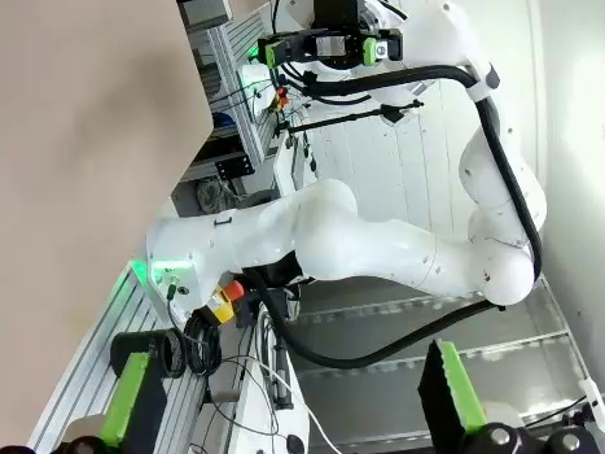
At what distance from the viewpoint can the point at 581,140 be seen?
2505 mm

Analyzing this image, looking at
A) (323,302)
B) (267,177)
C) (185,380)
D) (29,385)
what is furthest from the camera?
(323,302)

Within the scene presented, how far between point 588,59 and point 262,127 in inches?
74.69

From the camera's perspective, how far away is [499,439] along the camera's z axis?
96mm

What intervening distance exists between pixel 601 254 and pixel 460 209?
4.549ft

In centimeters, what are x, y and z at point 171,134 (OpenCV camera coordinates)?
(-20.8, -14.9, 72.1)

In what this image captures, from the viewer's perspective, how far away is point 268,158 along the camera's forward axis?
2154 mm

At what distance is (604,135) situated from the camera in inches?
87.75

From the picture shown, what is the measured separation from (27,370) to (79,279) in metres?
0.122

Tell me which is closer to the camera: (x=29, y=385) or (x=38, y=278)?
(x=29, y=385)

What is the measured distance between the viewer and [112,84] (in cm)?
55.4

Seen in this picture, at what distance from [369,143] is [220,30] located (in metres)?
1.934

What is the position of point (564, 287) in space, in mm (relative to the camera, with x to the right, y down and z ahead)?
(1836, 410, 2918)

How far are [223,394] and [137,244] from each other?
23.03 inches

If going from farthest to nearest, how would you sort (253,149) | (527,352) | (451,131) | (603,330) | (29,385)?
(451,131) > (527,352) > (603,330) > (253,149) > (29,385)

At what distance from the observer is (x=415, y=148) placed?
3.448 m

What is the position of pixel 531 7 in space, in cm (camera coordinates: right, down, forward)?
(158.8, -147.7, 269.3)

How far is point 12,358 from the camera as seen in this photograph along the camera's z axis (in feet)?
1.063

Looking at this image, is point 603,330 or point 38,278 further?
point 603,330

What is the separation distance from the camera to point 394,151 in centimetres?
347.5

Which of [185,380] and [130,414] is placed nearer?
[130,414]

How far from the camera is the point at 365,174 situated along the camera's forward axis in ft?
11.781

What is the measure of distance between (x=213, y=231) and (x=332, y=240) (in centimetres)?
22.7
